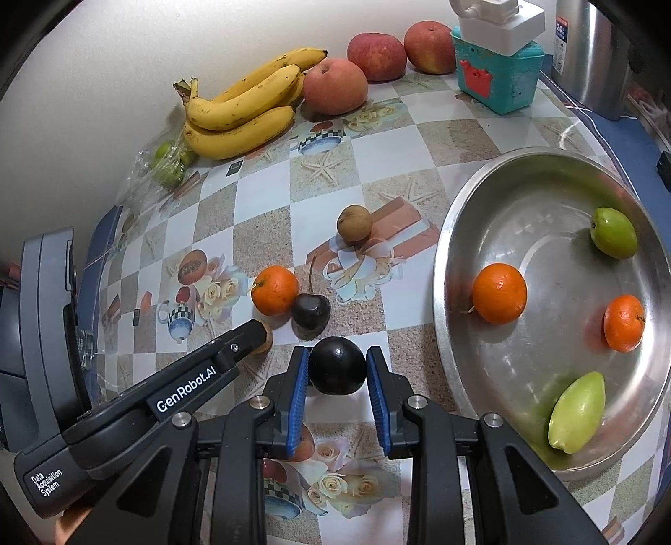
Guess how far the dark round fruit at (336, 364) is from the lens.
0.113 meters.

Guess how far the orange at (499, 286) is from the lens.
0.125 meters.

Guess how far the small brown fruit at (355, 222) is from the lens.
0.176 meters.

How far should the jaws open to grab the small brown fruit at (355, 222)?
0.027 meters.

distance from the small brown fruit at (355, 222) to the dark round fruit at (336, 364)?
0.103 meters.

